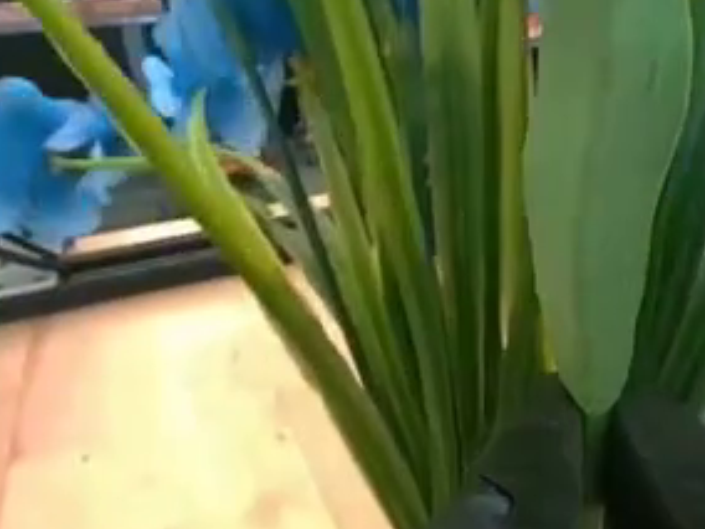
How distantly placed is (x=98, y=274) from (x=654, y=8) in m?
0.633

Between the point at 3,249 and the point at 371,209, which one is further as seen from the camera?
the point at 3,249

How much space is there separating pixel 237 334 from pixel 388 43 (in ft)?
1.583

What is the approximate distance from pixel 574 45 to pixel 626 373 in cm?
3.8

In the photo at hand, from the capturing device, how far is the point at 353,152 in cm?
11.3

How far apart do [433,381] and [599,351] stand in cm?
3.0

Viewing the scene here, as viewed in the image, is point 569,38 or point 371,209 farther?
point 371,209

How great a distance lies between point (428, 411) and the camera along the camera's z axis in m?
0.117

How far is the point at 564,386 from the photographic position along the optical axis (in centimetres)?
9.4

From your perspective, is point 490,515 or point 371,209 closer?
point 490,515

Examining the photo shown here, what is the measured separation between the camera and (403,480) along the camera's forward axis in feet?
0.403

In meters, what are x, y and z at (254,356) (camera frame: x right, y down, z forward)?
(-0.060, 0.060, 0.545)

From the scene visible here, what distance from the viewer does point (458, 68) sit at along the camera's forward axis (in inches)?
4.09

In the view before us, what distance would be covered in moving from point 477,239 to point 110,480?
0.374 m

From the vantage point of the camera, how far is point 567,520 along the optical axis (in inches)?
2.53

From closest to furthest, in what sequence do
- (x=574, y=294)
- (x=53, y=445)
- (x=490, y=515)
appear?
1. (x=490, y=515)
2. (x=574, y=294)
3. (x=53, y=445)

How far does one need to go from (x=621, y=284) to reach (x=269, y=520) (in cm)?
32.9

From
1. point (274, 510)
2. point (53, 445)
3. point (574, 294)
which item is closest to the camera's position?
point (574, 294)

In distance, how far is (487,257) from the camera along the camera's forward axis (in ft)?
0.353

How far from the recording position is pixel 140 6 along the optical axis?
8.321 feet

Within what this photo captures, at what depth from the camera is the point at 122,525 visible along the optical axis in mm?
401

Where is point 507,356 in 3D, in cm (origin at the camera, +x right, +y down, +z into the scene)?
(2.1, 1.3, 10.8)

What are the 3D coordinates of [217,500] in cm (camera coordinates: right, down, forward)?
(-6.2, 11.4, 40.7)
